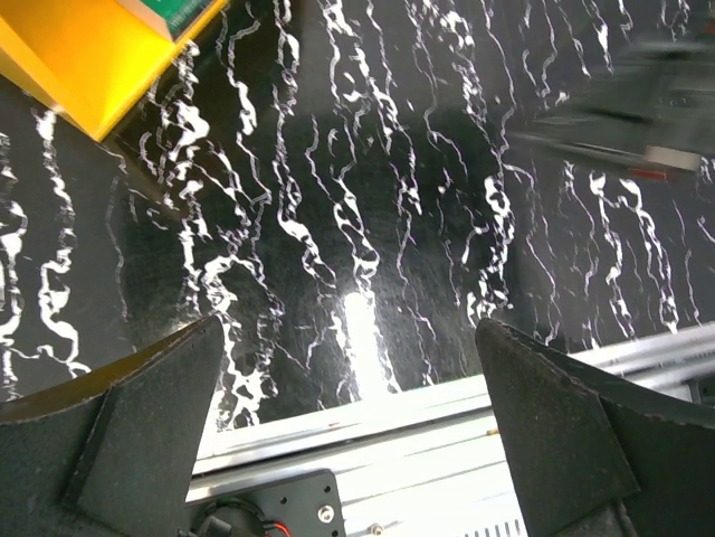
I want the one farther from the camera, point (687, 365) or point (234, 138). -> point (687, 365)
Tell me if point (639, 308) is nearer to the camera than 30cm. -> no
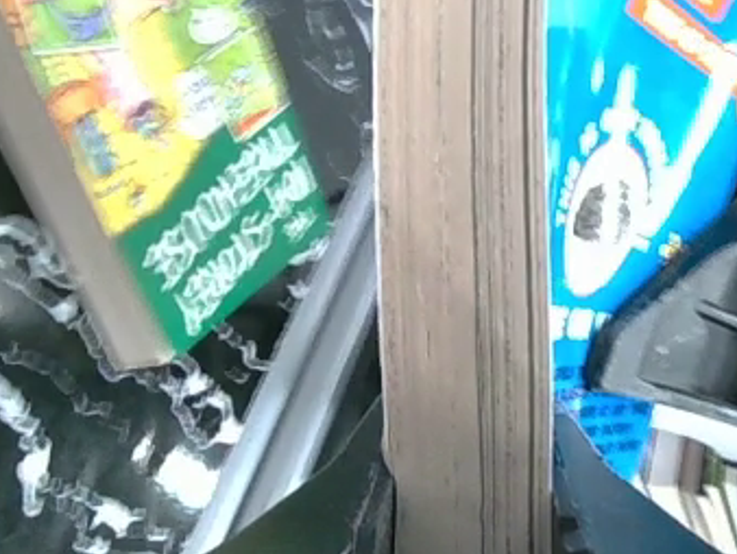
I want the one farther from the camera, point (456, 234) or point (659, 55). -> point (659, 55)
Tell me if point (716, 25) is nearer to the camera than 40cm. -> yes
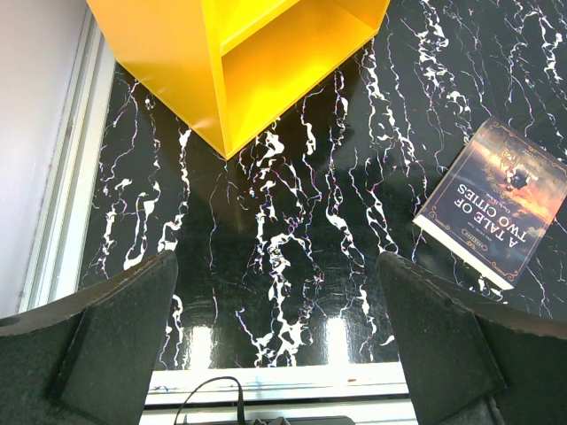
I want the one farther from the camera, point (262, 89) or point (284, 355). -> point (262, 89)
Tell me if point (364, 369) is nearer to the camera than 20cm. -> no
